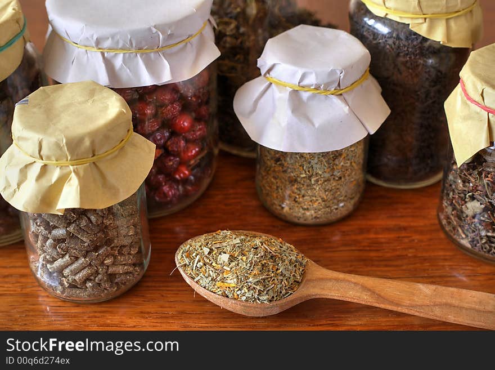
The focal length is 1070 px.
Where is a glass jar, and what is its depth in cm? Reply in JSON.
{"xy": [178, 138], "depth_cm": 64.2}
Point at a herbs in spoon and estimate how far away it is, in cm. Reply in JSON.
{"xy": [243, 266], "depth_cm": 59.9}
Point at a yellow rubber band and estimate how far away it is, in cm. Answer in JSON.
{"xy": [137, 50], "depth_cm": 59.7}
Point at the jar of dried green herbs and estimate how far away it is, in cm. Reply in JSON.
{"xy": [311, 123], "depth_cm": 61.7}
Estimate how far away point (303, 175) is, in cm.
64.1
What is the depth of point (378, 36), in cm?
65.2
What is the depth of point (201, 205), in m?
0.687
